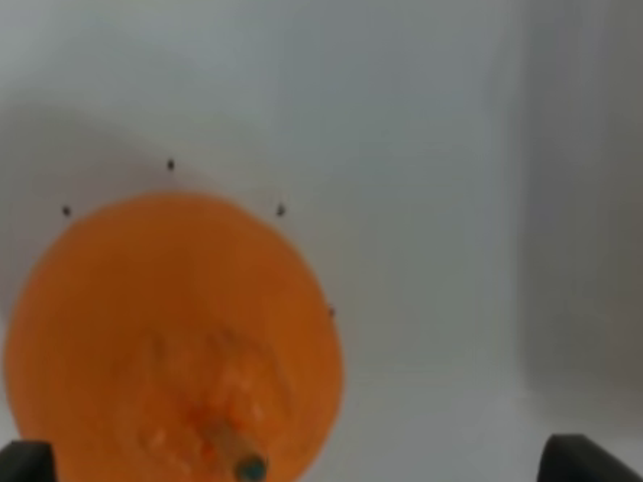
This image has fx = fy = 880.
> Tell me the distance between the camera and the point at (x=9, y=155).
221 mm
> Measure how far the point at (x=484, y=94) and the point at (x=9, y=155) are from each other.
126 mm
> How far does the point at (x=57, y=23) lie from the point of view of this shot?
219 mm
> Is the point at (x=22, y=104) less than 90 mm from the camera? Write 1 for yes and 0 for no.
0
